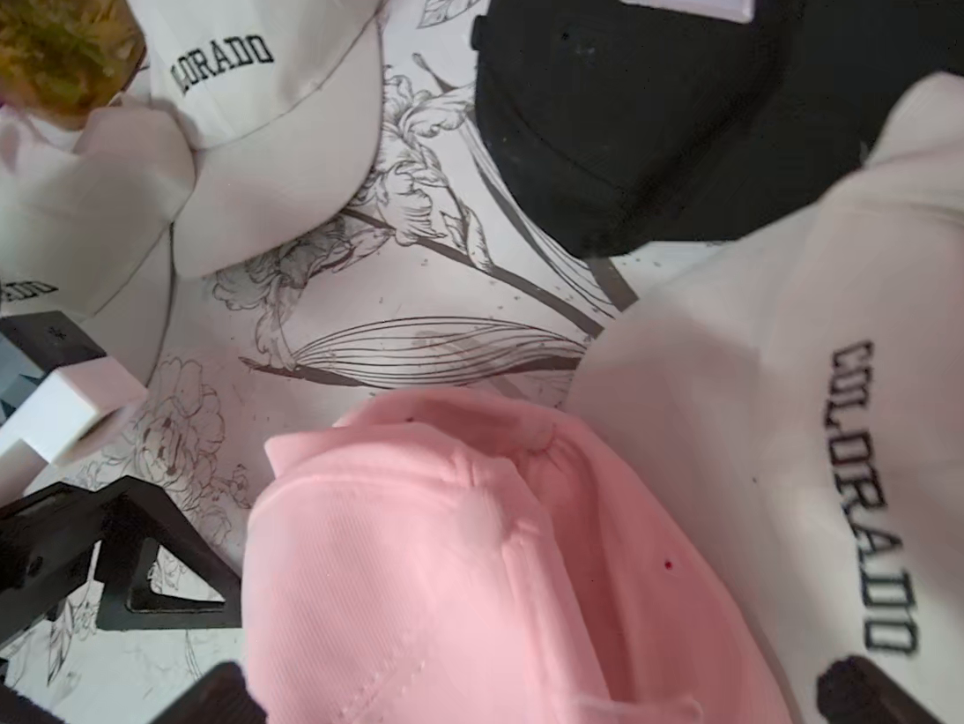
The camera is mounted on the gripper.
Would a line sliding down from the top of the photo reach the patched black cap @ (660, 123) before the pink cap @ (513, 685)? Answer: yes
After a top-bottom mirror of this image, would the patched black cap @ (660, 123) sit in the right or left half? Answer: right
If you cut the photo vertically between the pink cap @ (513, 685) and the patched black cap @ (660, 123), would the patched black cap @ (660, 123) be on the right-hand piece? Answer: yes
